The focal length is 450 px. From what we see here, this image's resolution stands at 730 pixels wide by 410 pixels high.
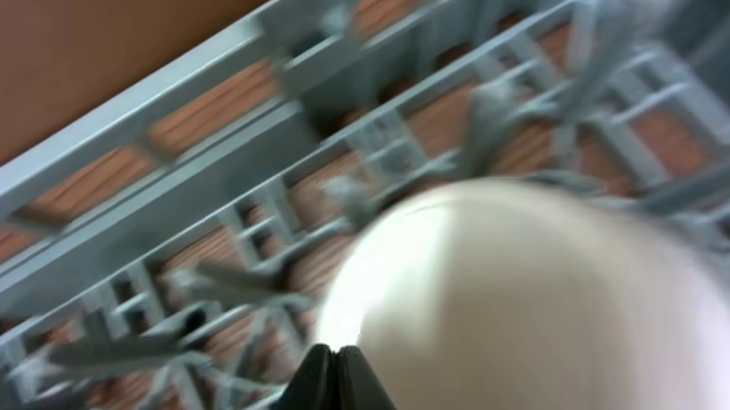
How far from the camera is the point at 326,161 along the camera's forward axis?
0.722ft

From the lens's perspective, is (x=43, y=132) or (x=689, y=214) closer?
(x=689, y=214)

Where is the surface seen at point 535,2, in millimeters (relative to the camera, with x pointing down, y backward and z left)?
(-93, -210, -77)

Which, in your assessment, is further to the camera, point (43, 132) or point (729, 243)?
point (43, 132)

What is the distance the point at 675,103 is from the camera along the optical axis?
0.206 meters

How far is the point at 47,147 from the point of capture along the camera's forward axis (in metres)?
0.132

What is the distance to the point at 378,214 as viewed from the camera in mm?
208

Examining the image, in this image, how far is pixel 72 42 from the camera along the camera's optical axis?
21.8 centimetres

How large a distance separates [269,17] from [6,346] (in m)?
0.208

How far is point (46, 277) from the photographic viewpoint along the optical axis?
7.17 inches

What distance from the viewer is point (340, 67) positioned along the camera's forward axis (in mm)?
171

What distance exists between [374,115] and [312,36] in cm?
6.4

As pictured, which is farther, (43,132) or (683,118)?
(43,132)

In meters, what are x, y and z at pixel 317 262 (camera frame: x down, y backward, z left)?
(0.027, -0.212, 0.023)

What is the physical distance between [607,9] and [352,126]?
0.129 metres

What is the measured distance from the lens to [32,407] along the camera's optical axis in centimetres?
17.3

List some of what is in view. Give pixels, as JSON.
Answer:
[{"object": "bowl", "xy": [520, 319]}]

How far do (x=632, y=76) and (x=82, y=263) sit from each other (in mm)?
259
